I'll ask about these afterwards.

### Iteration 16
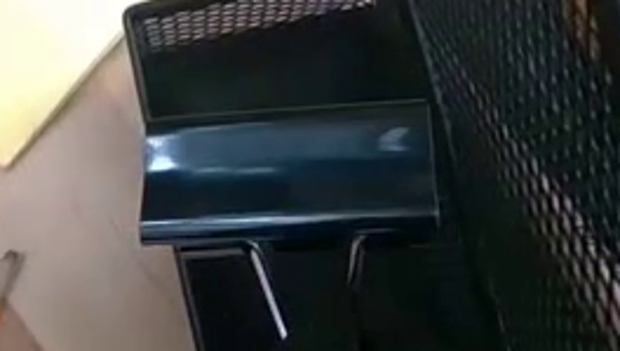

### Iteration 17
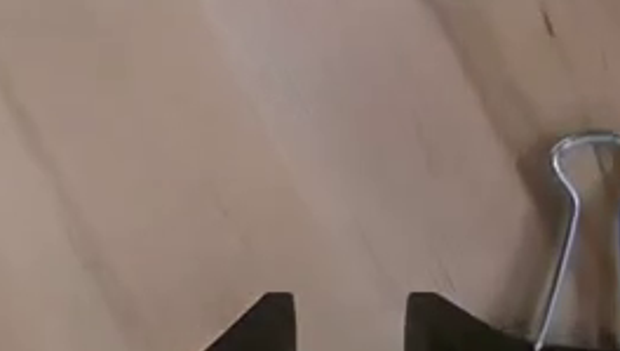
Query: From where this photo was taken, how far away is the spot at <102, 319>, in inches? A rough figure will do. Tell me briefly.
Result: The camera is 6 inches from the spot at <102, 319>.
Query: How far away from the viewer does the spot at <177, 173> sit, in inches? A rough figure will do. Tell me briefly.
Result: Close to 5 inches.
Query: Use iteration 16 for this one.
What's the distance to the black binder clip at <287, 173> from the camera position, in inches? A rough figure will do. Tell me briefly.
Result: Close to 5 inches.
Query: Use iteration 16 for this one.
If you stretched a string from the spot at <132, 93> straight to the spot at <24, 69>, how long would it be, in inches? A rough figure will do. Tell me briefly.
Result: Roughly 1 inch in a straight line.
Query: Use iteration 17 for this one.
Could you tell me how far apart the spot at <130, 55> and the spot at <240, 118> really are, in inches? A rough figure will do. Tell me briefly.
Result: Just about 1 inch.
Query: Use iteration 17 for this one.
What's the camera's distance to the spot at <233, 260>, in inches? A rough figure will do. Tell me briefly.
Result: It's about 5 inches away.
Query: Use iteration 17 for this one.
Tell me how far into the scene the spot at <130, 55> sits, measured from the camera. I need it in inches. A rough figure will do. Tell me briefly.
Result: Approximately 5 inches.
